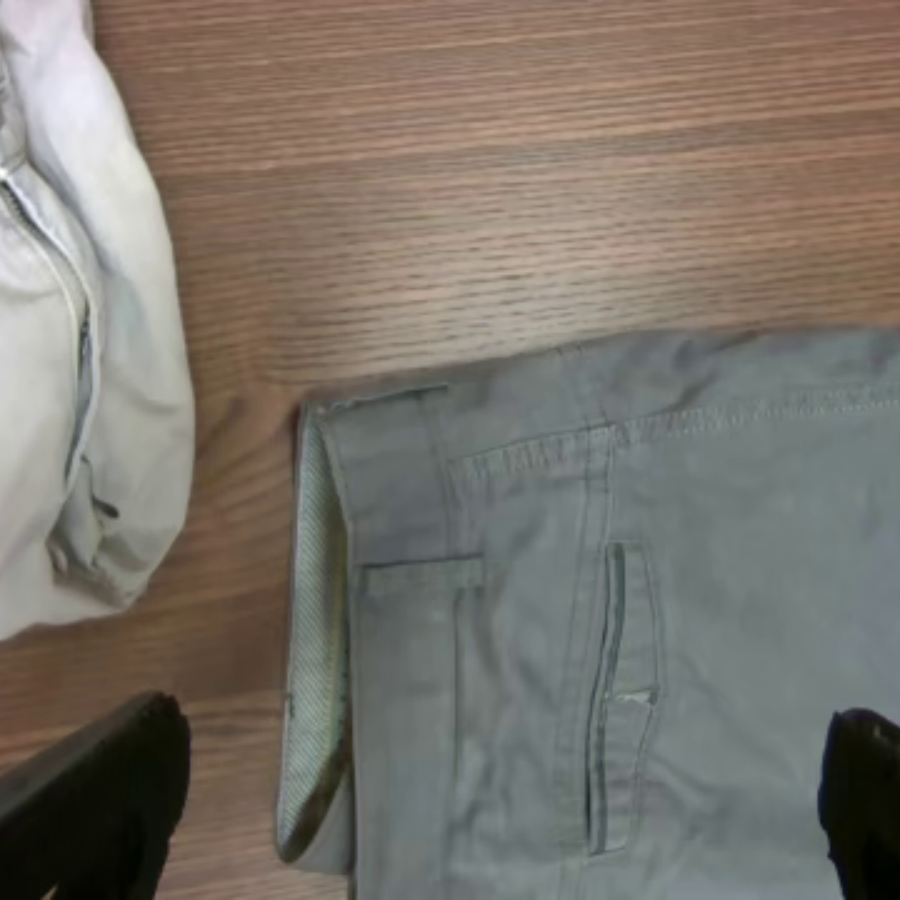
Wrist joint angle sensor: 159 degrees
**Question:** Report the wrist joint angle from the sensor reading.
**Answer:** The wrist joint angle is 159 degrees.

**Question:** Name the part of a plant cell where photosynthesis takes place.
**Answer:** The chloroplast.

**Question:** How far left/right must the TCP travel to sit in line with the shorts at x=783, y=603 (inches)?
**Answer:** right 4.9 inches

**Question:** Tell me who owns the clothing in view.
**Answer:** Can't tell from the photo.

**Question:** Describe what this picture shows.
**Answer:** A gray garment with a waistband and a slit pocket lies on a wood-grain surface, with a pale garment at the left and two dark gripper fingers at the lower edges.

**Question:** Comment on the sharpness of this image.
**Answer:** The image is somewhat soft, with fine details looking slightly smudged.

